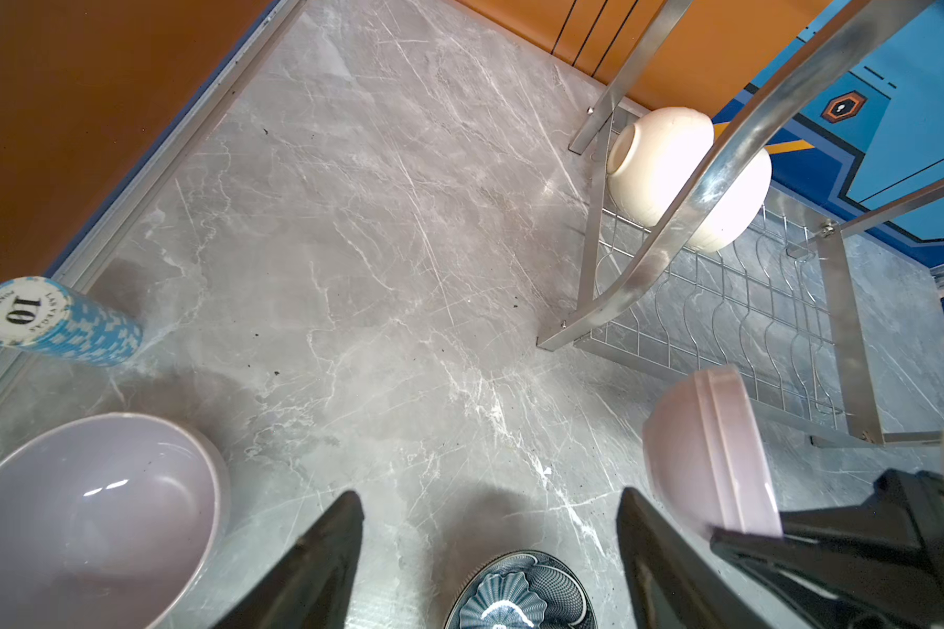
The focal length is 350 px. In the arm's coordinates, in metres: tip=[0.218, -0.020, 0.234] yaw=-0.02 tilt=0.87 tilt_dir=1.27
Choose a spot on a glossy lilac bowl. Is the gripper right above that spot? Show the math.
Glossy lilac bowl: pixel (113, 490)
Going straight down, the gripper lands at: (409, 469)
Error right in the picture ≈ -0.194 m
Error up in the picture ≈ -0.009 m
Picture right, in the arm's axes = (cos(yaw), sin(yaw)) = (cos(-0.02), sin(-0.02)) = (1.000, -0.020)
Picture up, in the arm's axes = (-sin(yaw), cos(yaw)) = (0.020, 1.000)
Move = error right × picture right + error up × picture up = -0.194 × (1.000, -0.020) + (-0.009) × (0.020, 1.000) = (-0.194, -0.005) m
Target = tip + move = (0.218, -0.020) + (-0.194, -0.005) = (0.024, -0.025) m
Distance to move = √((-0.194)² + (-0.005)²) = 0.194 m
Lined up (within 0.02 m)? 0.194 ≥ 0.02, so no
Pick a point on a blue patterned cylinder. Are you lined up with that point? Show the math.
Blue patterned cylinder: pixel (82, 324)
Going straight down, the gripper lands at: (409, 469)
Error right in the picture ≈ -0.209 m
Error up in the picture ≈ 0.083 m
Picture right, in the arm's axes = (cos(yaw), sin(yaw)) = (cos(-0.02), sin(-0.02)) = (1.000, -0.020)
Picture up, in the arm's axes = (-sin(yaw), cos(yaw)) = (0.020, 1.000)
Move = error right × picture right + error up × picture up = -0.209 × (1.000, -0.020) + 0.083 × (0.020, 1.000) = (-0.207, 0.087) m
Target = tip + move = (0.218, -0.020) + (-0.207, 0.087) = (0.011, 0.067) m
Distance to move = √((-0.207)² + 0.087²) = 0.225 m
Lined up (within 0.02 m)? 0.225 ≥ 0.02, so no
